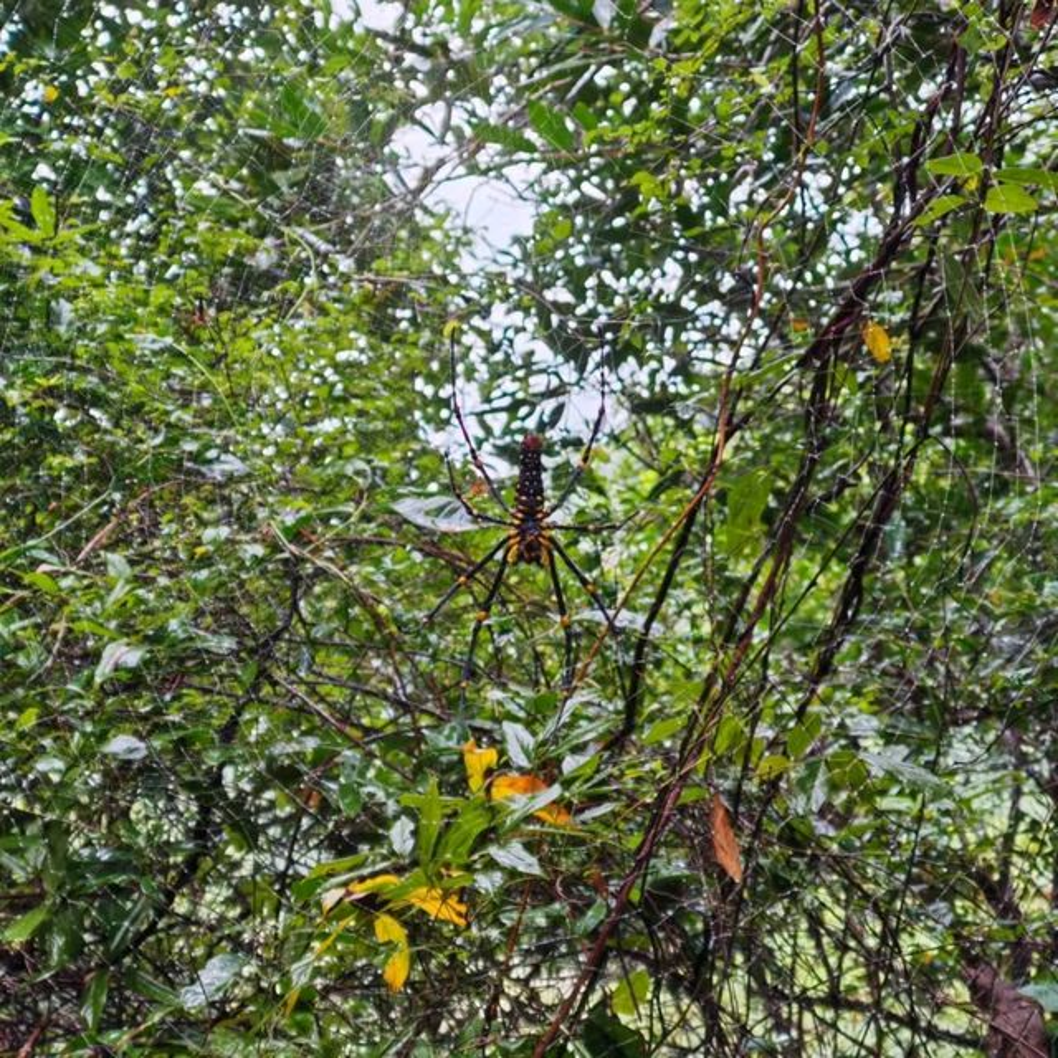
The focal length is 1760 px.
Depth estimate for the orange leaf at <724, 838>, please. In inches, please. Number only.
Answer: 35.6
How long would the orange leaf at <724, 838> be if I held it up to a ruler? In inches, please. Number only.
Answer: 1.8
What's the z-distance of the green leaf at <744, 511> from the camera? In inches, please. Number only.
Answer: 38.9
